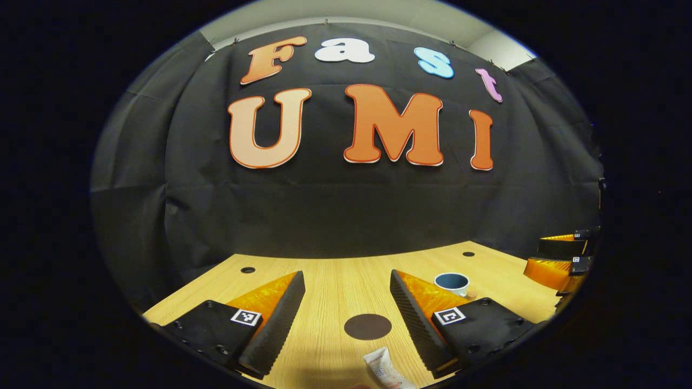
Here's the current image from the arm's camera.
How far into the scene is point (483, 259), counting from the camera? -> 45.1 centimeters
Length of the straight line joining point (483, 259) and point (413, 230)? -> 32.0 centimeters
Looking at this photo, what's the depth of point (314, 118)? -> 46.8 centimeters
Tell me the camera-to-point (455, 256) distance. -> 52.6 centimeters
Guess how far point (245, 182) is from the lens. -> 49.5 centimeters
